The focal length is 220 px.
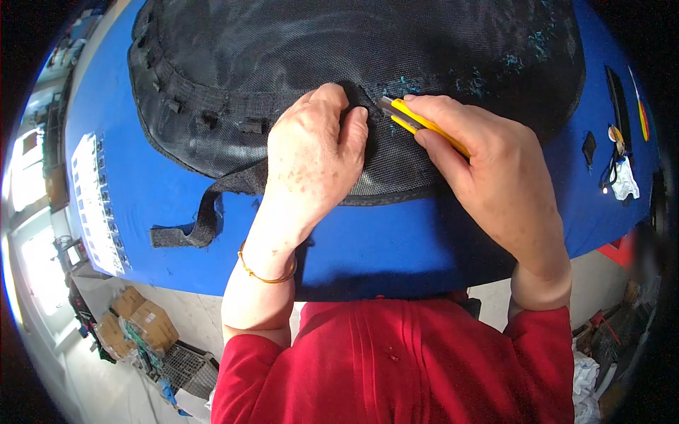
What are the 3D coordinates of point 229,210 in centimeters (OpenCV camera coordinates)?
(-14.7, -1.5, 27.1)

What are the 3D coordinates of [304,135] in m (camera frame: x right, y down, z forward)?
(-0.023, -0.061, 0.145)

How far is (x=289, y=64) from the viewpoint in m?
0.191

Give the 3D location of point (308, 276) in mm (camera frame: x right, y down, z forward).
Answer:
(-39, 74, 284)

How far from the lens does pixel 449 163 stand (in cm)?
14.1

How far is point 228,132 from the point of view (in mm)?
226

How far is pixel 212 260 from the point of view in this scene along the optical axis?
31.7 cm

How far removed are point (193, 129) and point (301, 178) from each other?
8.33 inches

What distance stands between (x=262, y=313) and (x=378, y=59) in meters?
0.314

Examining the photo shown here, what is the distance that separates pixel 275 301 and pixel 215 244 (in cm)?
14.6

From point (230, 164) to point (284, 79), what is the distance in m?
0.121

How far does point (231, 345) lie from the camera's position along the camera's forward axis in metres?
0.226

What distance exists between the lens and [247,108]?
21.4 centimetres

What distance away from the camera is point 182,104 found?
0.221 metres

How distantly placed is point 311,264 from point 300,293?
0.055 m

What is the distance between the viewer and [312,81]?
0.196 m

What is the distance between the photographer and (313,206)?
15.7cm

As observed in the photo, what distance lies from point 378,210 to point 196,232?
232mm
